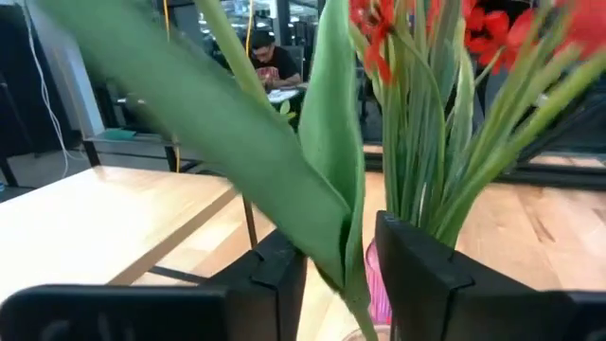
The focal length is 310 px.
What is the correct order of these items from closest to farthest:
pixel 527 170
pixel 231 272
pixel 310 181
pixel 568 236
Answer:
1. pixel 231 272
2. pixel 310 181
3. pixel 568 236
4. pixel 527 170

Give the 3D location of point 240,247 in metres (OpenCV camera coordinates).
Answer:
(-0.093, 0.107, 0.442)

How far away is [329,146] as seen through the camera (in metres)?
0.099

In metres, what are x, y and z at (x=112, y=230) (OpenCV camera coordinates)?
(-0.141, 0.042, 0.222)

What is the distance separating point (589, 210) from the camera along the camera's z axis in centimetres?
48.2

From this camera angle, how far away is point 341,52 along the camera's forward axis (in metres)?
0.099

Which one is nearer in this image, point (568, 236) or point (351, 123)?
point (351, 123)

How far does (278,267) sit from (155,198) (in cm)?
23.8

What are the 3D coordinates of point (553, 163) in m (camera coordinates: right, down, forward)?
(0.506, -0.021, 0.620)

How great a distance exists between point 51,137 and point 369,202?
4.161 meters

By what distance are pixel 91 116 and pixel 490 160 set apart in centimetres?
474.0

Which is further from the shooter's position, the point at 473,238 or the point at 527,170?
the point at 527,170

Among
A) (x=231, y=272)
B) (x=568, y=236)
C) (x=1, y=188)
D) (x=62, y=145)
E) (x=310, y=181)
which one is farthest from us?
(x=62, y=145)

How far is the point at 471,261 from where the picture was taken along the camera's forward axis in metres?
0.068

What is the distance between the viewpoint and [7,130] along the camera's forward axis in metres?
3.002

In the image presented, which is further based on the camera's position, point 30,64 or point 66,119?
point 66,119

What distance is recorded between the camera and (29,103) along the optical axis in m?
3.193

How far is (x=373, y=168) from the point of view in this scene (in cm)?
67.5

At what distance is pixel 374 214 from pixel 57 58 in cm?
437.1

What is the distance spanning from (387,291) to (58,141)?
4.467 m

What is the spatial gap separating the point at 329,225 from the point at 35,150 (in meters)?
4.311

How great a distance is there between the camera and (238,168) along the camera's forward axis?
3.04 inches

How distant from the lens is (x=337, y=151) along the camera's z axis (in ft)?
0.322
